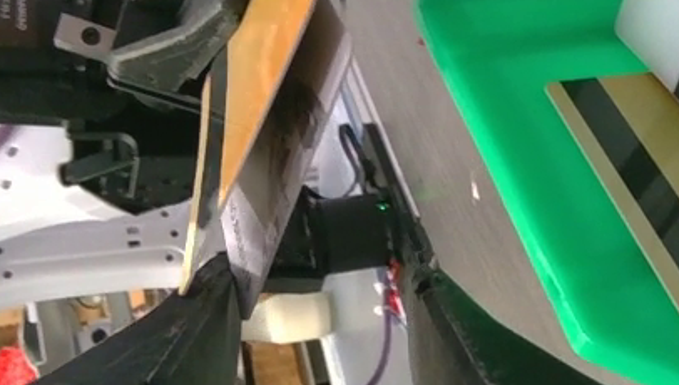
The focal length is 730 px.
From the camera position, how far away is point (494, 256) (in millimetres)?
424

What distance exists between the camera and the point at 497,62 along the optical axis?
9.06 inches

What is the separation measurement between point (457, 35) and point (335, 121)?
1.726 ft

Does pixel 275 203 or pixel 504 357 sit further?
pixel 275 203

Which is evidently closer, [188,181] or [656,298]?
[656,298]

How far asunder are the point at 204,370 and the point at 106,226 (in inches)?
17.12

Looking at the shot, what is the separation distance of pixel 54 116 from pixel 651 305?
0.815ft

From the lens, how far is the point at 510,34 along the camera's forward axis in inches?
9.36

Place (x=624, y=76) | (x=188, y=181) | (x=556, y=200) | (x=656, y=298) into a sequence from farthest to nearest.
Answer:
(x=188, y=181) > (x=624, y=76) > (x=556, y=200) > (x=656, y=298)

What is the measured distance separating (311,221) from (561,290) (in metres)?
0.406

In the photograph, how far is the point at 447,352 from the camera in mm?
94

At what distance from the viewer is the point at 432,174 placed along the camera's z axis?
0.514 metres

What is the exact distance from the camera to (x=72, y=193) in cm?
37.2

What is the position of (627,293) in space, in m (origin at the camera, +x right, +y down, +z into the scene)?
(0.070, 0.024, 0.174)

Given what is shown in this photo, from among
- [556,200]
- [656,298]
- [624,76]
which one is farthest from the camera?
[624,76]

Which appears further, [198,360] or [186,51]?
[186,51]

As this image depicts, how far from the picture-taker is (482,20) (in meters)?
0.242

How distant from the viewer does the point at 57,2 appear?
0.286m

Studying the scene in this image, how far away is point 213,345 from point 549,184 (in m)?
0.120

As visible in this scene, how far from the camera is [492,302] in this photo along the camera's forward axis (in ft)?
1.435

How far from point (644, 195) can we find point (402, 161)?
39.6 centimetres

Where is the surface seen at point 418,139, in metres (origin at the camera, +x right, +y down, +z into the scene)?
(0.058, -0.039, 0.532)

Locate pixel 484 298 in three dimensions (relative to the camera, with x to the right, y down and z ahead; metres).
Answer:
(0.090, 0.066, 0.449)
